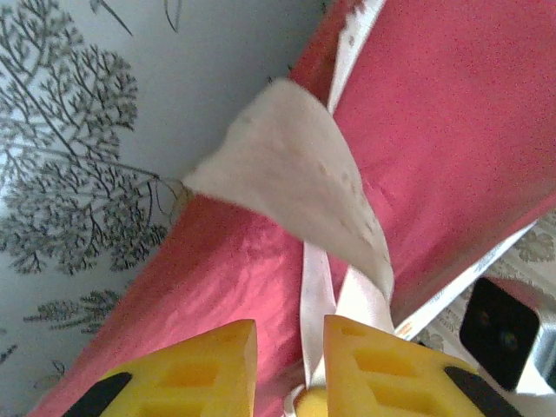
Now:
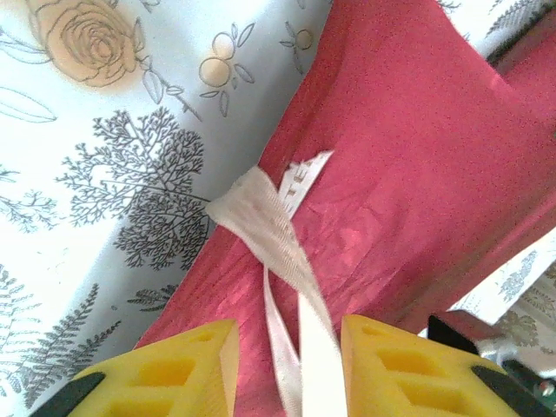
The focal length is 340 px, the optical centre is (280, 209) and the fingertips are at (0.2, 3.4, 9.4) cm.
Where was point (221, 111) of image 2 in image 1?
[169, 18]
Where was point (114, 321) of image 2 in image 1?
[5, 348]
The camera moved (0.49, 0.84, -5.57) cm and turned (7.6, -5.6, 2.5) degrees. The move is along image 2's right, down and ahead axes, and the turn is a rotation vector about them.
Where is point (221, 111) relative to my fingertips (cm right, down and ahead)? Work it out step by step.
In image 1: (169, 18)
Lens distortion: small
With the camera's turn undone = (169, 18) rotated by (-7.6, 5.6, -2.5) degrees = (204, 81)
Disparity in y = 81 - 111 = -30 px
Pixels from centre = 81 - 209 = -128 px
Depth = (focal length · move down - pixels from centre · move ahead) / disparity = (340 · 0.84 - (-128) · (-5.57)) / (-30) = (285.6 - 712.96) / (-30) = -427.36 / (-30) = 14.2 cm
Right of the camera = (x - centre x) · depth / focal length = (221 - 280) · 14.2 / 340 = -2.5 cm
Down from the camera = (y - centre y) · depth / focal length = (111 - 209) · 14.2 / 340 = -4.1 cm
Offset = (right, down, depth) - fingertips = (-2.5, -4.1, 14.2) - (0.2, 3.4, 9.4) = (-2.7, -7.5, 4.8) cm
Between the fingers? no
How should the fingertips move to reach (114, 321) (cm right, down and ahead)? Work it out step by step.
In image 1: (5, 348)
Lens distortion: small
With the camera's turn undone = (5, 348) rotated by (-7.6, 5.6, -2.5) degrees = (48, 403)
Disparity in y = 403 - 321 = 82 px
Pixels from centre = 403 - 209 = 194 px
Depth = (focal length · move down - pixels from centre · move ahead) / disparity = (340 · 0.84 - 194 · (-5.57)) / 82 = (285.6 - (-1080.58)) / 82 = 1366.18 / 82 = 16.7 cm
Right of the camera ≈ -8.3 cm
Down from the camera ≈ 5.6 cm
Offset = (right, down, depth) - fingertips = (-8.3, 5.6, 16.7) - (0.2, 3.4, 9.4) = (-8.5, 2.2, 7.3) cm
Between the fingers? no
